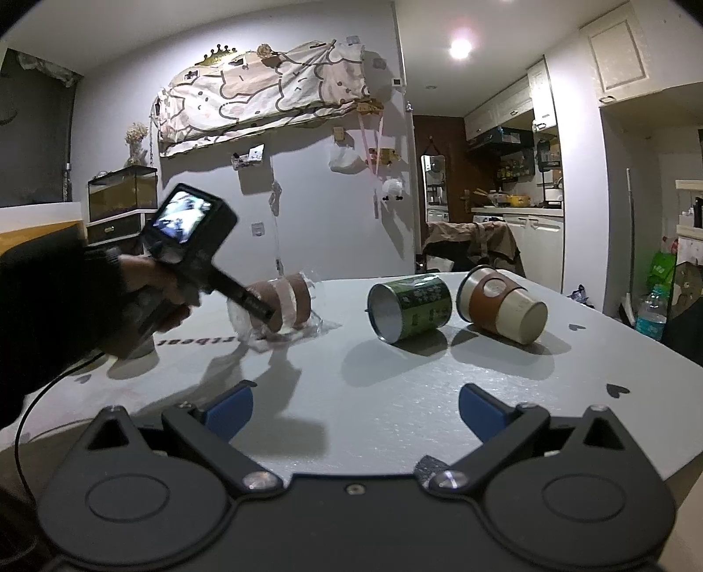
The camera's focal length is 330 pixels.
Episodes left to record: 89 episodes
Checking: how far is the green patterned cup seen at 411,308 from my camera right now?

Seen from the camera, the green patterned cup seen at 411,308 lies at a depth of 364 millimetres.

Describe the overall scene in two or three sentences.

A black gripper with blue pads faces a white tabletop in a home, where several cup-like items lie on their sides. A person in dark sleeves reaches in from the left holding a black device. Behind the table are a pale wall with a fabric-covered unit and a kitchen area with white cabinets.

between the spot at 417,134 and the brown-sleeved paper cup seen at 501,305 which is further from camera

Given the spot at 417,134 and the brown-sleeved paper cup seen at 501,305, the farther one from the lens is the spot at 417,134.

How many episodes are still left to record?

89 episodes

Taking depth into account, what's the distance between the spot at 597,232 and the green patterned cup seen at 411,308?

As the crow flies, the spot at 597,232 to the green patterned cup seen at 411,308 is 1620 millimetres.

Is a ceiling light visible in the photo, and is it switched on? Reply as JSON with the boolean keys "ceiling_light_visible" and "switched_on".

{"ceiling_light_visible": true, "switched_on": true}

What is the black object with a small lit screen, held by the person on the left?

A handheld device with a screen

